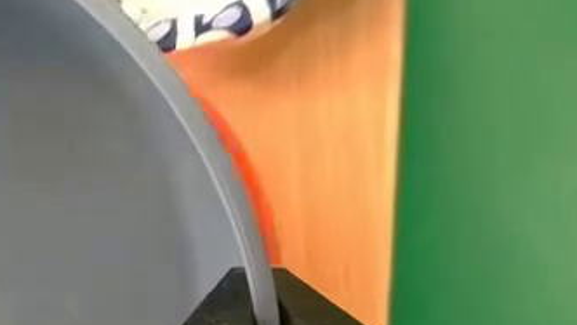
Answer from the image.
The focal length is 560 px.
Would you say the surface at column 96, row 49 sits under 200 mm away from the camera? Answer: Yes
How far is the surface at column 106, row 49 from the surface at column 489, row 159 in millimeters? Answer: 291 mm
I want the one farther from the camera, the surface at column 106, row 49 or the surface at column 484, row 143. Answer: The surface at column 484, row 143
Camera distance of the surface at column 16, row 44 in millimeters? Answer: 103 mm
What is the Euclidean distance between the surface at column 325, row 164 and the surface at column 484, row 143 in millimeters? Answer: 164 mm
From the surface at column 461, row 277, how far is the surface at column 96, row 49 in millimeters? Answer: 290 mm
